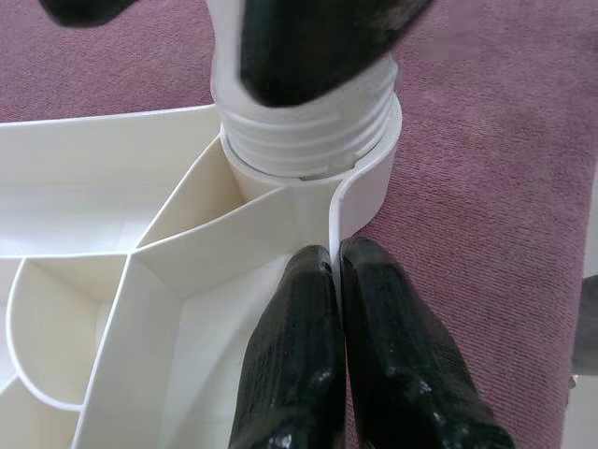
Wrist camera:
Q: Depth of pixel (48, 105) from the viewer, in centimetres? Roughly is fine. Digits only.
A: 25
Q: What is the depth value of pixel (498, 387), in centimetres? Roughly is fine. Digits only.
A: 13
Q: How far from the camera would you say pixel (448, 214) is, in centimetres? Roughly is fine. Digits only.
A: 16
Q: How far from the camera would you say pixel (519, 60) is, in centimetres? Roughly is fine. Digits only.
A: 21
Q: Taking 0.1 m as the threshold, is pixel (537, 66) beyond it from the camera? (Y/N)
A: Y
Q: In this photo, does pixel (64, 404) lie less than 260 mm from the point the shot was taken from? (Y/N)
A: Y
